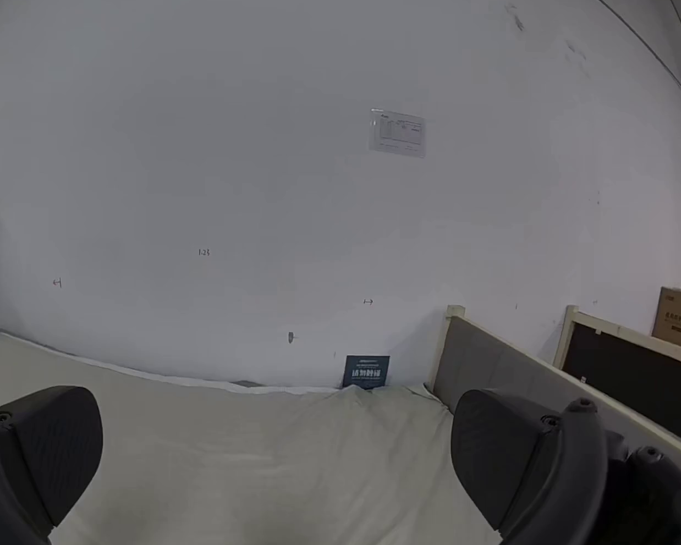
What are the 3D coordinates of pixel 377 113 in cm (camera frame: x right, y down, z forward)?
(16.0, -59.2, 107.9)

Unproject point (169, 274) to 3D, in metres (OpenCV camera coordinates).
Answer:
(-0.608, 0.017, 1.006)

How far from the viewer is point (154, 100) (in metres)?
0.895

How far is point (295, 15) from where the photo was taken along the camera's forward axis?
0.948 meters

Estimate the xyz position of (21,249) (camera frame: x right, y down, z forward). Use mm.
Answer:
(-1337, -60, 841)

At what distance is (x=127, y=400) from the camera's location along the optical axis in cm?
75.2

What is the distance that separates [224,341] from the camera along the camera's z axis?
108.1 centimetres

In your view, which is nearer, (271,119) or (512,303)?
(271,119)

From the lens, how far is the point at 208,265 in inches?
40.69

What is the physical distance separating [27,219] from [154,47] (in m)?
0.918

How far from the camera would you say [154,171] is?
3.086ft

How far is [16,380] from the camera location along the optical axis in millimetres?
573

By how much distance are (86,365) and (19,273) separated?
1.889 ft

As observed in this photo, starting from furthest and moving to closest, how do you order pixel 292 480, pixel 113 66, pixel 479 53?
pixel 479 53, pixel 113 66, pixel 292 480

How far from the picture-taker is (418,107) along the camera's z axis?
110.9 cm

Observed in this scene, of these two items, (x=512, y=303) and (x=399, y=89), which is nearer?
(x=399, y=89)

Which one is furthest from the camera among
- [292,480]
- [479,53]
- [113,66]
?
[479,53]

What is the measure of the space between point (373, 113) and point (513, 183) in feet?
2.312

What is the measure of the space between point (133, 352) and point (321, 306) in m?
0.760

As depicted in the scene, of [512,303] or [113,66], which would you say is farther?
[512,303]

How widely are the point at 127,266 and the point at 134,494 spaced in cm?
81.4

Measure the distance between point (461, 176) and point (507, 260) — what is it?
0.430m

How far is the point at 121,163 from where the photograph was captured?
2.969ft
